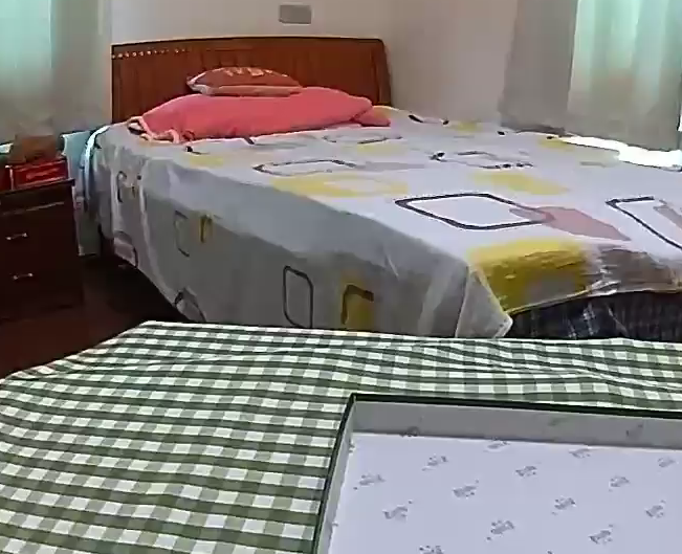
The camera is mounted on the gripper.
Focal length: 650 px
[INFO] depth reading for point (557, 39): 217 cm
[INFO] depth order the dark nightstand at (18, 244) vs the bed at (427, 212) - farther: the dark nightstand
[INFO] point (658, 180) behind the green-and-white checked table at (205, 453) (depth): 109 cm
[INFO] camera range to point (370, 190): 118 cm
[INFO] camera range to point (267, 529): 42 cm
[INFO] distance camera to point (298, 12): 290 cm
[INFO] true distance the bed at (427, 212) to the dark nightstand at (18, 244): 165 cm
